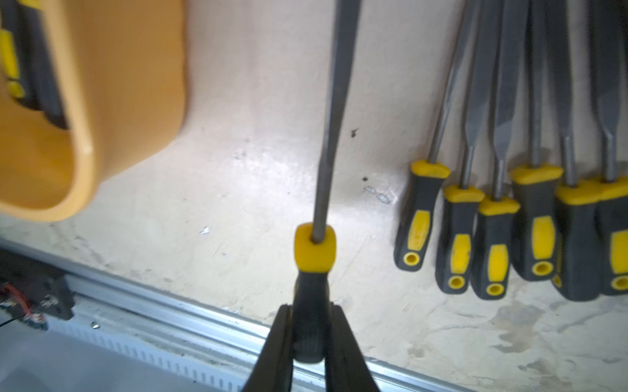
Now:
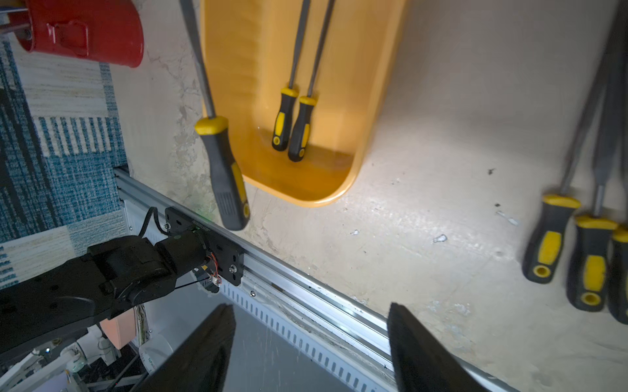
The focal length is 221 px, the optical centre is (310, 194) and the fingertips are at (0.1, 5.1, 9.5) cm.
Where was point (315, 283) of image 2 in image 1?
[174, 298]
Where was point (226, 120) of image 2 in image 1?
out of view
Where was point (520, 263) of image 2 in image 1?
[392, 248]
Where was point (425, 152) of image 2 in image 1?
[270, 106]
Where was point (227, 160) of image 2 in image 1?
out of view
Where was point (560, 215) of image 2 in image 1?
[429, 188]
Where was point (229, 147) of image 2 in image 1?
out of view
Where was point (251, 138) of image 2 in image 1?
out of view
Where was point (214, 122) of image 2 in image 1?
out of view
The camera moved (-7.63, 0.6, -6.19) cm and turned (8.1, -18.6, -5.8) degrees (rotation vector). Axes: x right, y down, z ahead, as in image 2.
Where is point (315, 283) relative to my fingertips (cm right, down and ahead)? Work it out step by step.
In image 1: (174, 298)
Lens distortion: small
Corrected for the turn = (174, 298) rotated by (-8.1, 18.6, 5.8) degrees = (243, 311)
Disparity in x = 243 − 315 = -72 px
Pixels from centre = 243 − 310 = -67 px
Depth = (focal length × move right − pixels from centre × move ahead) / disparity = (221 × (-7.63) − (-67) × (-6.19)) / (-72) = (-1686.23 − 414.73) / (-72) = -2100.96 / (-72) = 29.2 cm
Right of the camera ≈ 0.6 cm
Down from the camera ≈ 10.9 cm
From the fingertips = (right, down, depth) − fingertips = (0.6, 10.9, 29.2) − (0.1, 5.1, 9.5) = (0.5, 5.8, 19.7) cm
Between the fingers? no
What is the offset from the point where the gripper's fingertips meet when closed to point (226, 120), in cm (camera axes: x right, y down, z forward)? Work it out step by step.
In image 1: out of view, so can't triangulate
Depth by eye ≈ 11.3 cm
Right of the camera ≈ -4.3 cm
Down from the camera ≈ -3.5 cm
From the fingertips = (right, down, depth) − fingertips = (-4.3, -3.5, 11.3) − (0.1, 5.1, 9.5) = (-4.4, -8.6, 1.8) cm
Between the fingers? no
